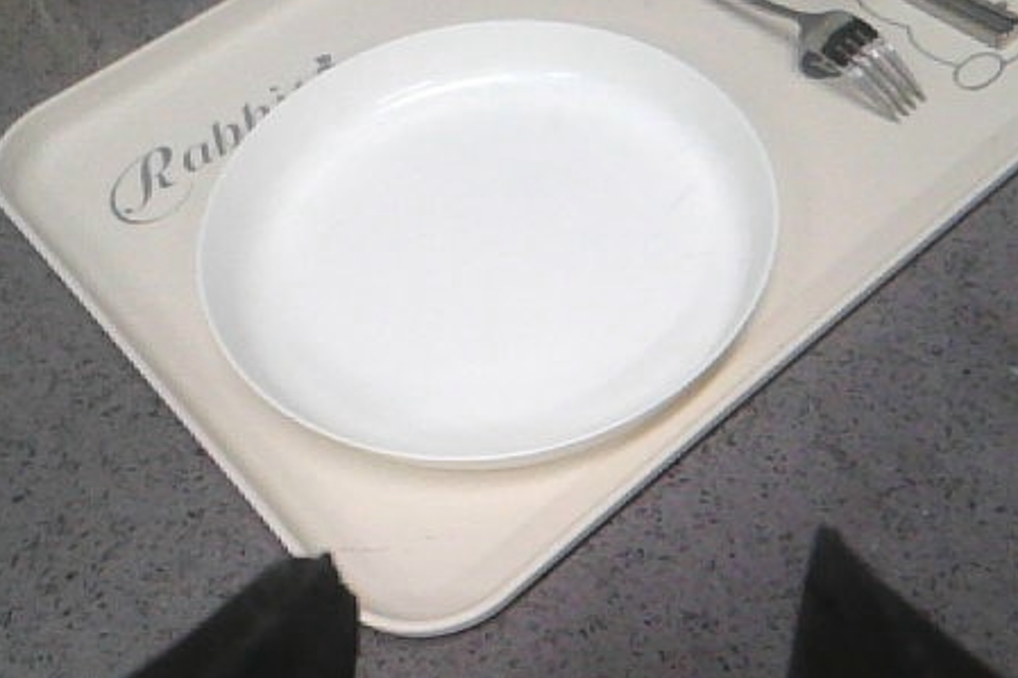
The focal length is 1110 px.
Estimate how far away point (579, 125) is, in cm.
39.6
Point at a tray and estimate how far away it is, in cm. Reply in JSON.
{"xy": [105, 171], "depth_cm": 40.3}
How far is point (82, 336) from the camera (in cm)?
36.4
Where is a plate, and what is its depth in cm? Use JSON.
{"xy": [497, 234], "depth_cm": 37.0}
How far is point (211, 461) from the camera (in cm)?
33.3
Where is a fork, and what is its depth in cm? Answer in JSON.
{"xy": [840, 46], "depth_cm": 40.6}
